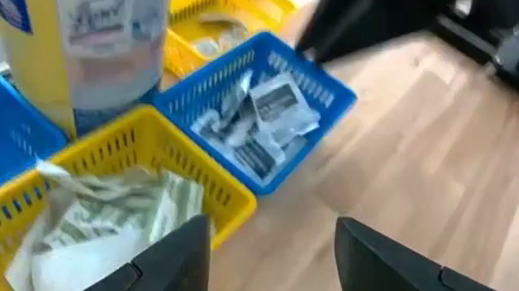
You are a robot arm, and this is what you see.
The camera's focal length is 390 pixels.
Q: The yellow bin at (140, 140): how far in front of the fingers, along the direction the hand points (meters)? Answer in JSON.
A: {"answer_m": 0.19}
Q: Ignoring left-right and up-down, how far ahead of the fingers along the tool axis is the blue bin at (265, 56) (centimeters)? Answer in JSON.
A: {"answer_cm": 30}
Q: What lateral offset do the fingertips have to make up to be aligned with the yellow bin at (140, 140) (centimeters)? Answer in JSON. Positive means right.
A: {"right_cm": -9}
